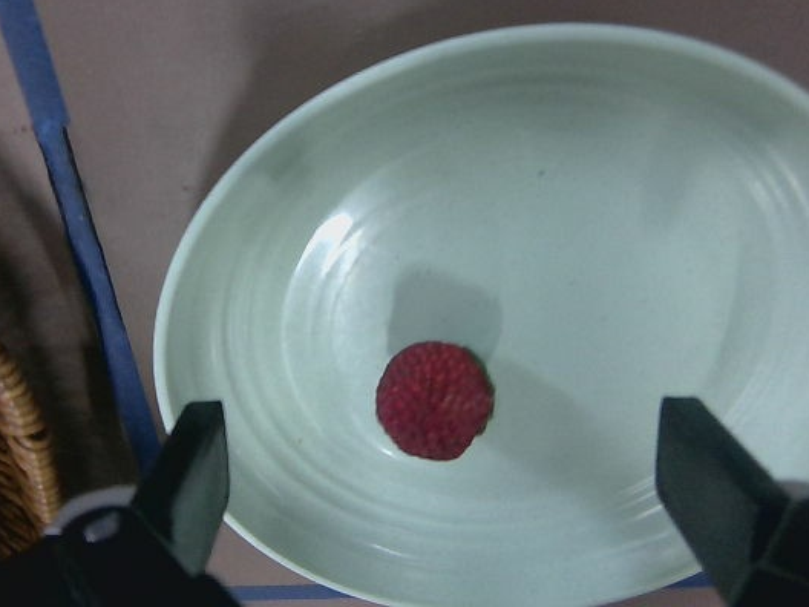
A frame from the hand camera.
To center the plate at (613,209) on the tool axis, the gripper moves 5 centimeters to the right and 4 centimeters up.
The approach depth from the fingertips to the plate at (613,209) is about 3 centimeters.
